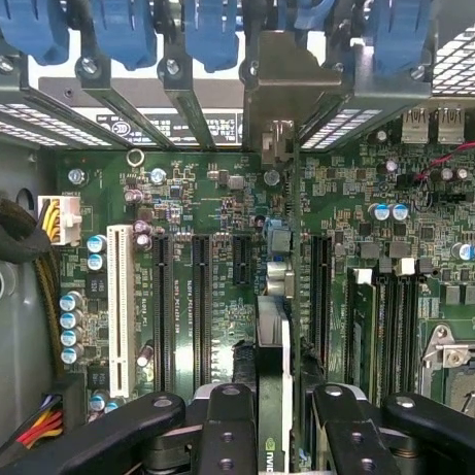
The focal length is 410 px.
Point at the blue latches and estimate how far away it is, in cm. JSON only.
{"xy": [211, 23], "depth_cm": 8.7}
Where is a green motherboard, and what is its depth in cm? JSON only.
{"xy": [201, 187], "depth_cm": 21.0}
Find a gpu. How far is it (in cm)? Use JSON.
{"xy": [274, 372], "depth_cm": 12.5}
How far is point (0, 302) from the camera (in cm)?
17.2
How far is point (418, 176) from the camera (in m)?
0.21
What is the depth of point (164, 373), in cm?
21.4
